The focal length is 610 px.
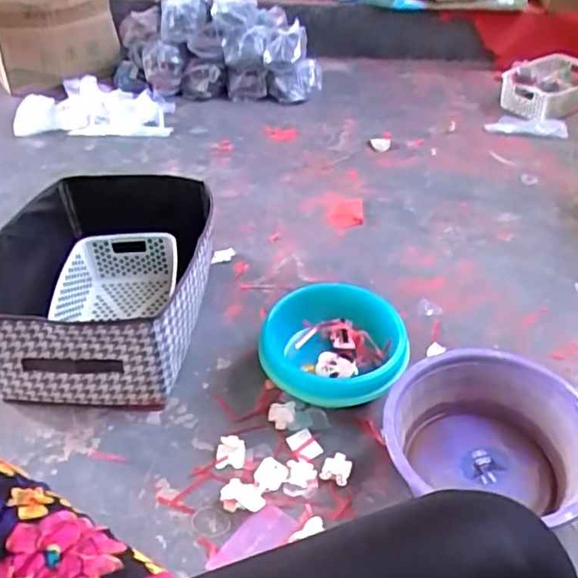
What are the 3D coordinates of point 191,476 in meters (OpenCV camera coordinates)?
(-0.145, 0.278, 0.895)

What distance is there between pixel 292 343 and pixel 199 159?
79.9 cm

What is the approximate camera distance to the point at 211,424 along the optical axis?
964 millimetres

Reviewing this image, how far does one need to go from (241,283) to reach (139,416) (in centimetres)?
36.5

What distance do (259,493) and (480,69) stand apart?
60.21 inches

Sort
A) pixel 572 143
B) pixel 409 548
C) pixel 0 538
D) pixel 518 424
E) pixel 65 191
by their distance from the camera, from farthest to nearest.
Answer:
pixel 572 143 → pixel 65 191 → pixel 518 424 → pixel 409 548 → pixel 0 538

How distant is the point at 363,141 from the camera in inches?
66.62

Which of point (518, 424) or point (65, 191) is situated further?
point (65, 191)

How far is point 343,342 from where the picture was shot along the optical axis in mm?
1028

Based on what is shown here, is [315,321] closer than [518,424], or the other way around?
[518,424]

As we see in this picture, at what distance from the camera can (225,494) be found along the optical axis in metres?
0.870

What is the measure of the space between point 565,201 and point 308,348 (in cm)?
78.6

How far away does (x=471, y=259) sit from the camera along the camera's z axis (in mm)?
1291

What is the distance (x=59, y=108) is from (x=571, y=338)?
1.912 metres

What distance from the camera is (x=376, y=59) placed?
1.917 metres

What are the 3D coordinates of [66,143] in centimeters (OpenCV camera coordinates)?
(-65.8, -42.8, 181.6)

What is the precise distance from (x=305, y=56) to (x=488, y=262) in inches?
31.28

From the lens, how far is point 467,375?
0.936 metres

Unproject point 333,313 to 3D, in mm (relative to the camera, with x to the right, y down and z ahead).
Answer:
(77, 43, 1053)

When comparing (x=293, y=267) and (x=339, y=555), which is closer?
(x=339, y=555)

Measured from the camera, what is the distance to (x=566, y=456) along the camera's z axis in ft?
2.762

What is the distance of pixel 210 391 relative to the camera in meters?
1.019

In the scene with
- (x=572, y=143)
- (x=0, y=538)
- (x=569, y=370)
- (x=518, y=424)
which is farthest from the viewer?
(x=572, y=143)
